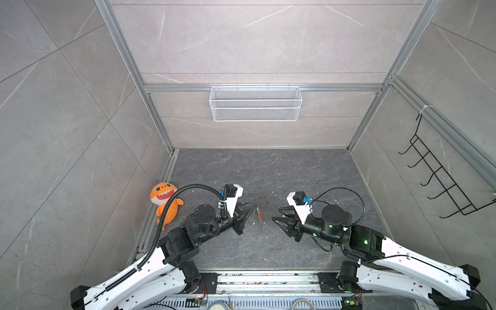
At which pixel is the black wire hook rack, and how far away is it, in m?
(432, 164), 0.722 m
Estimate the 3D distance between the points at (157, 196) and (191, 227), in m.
0.556
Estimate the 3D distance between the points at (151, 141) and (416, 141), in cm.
125.7
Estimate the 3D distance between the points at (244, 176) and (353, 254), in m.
0.703
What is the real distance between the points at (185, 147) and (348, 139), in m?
1.071
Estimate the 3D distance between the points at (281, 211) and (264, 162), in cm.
54.8
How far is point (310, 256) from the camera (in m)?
0.819
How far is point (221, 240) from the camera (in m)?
0.863
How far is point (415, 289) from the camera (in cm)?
51.3
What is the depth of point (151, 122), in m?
1.059
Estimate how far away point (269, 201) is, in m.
0.990
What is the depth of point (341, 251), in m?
0.834
